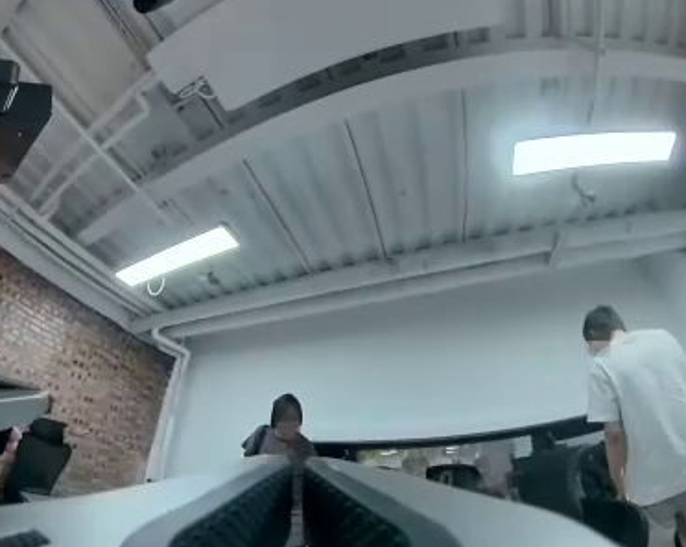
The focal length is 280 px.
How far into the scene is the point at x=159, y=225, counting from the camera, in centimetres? 203.2 centimetres
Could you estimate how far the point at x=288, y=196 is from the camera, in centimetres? 207.6 centimetres
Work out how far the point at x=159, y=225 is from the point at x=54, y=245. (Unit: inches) 38.4 inches
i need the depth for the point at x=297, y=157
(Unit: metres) 1.838 metres
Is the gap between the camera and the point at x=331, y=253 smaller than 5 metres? yes
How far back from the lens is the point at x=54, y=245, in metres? 1.625 metres
